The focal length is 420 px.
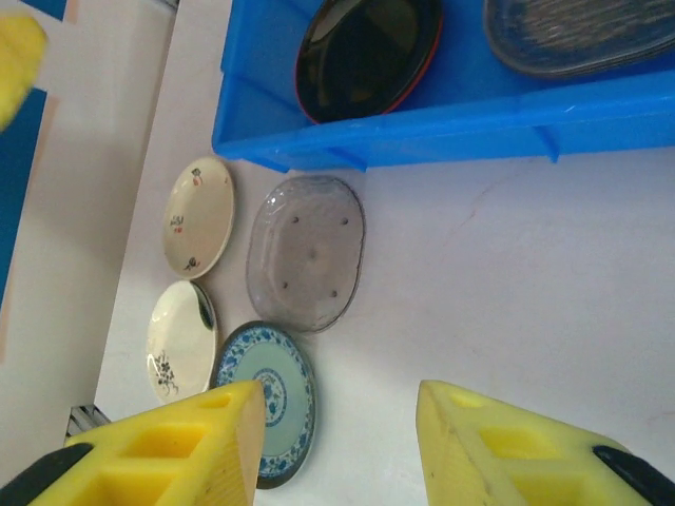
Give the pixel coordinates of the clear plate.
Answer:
(306, 251)

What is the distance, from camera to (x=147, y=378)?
55.1 centimetres

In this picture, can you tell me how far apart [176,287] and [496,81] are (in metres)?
0.412

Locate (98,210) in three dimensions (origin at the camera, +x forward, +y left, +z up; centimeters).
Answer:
(67.6, 38.9, 7.0)

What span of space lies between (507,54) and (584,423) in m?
0.232

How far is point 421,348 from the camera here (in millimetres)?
310

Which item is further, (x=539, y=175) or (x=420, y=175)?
(x=420, y=175)

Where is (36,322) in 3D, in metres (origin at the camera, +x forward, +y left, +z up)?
(0.630, 0.460, -0.106)

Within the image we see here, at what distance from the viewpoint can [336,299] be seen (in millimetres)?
366

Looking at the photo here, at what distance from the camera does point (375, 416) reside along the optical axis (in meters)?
0.326

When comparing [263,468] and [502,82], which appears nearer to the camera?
[502,82]

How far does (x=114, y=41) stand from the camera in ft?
2.178

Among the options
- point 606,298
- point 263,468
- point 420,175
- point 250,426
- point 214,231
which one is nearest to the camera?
point 250,426

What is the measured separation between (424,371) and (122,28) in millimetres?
714

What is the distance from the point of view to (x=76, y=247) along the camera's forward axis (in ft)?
2.163

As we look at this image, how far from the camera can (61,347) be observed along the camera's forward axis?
662 mm

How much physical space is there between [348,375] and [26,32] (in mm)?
309

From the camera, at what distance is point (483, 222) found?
29.4 cm
